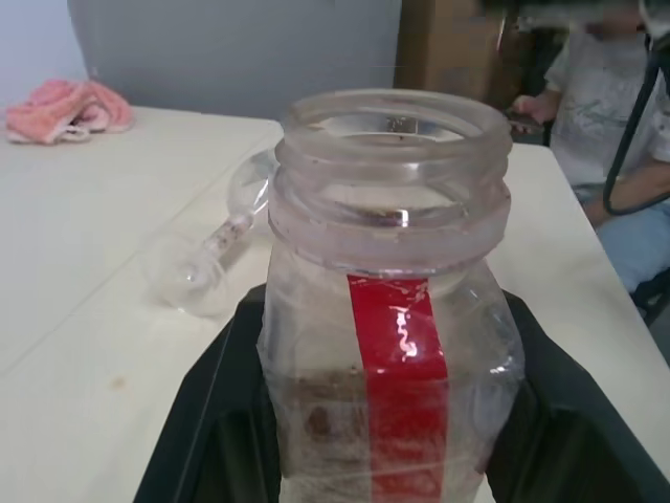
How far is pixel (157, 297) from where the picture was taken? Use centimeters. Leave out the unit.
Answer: 31.3
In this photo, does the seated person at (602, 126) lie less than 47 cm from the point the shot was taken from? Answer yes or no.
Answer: No.
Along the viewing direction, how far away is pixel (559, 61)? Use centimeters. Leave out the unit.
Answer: 95.5
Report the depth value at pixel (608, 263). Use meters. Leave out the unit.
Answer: 0.373
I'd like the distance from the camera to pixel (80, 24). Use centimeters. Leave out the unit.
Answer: 82.8
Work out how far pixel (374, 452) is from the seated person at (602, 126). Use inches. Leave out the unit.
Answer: 44.1
